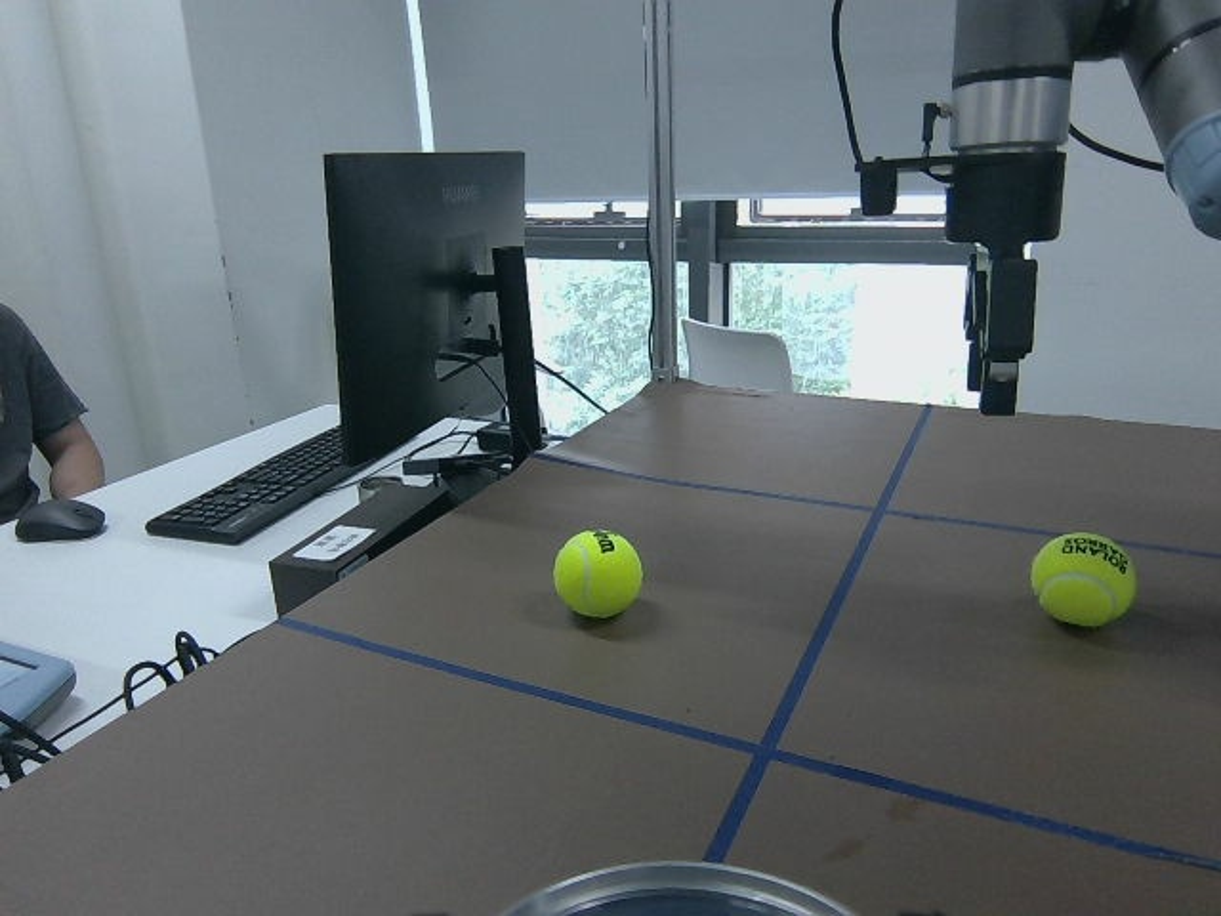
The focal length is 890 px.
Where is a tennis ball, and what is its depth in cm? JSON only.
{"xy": [600, 573], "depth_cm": 66.9}
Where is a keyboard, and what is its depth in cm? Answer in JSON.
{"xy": [235, 510], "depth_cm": 114.7}
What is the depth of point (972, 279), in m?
0.58
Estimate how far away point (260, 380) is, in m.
2.24
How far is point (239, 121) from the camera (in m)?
2.10
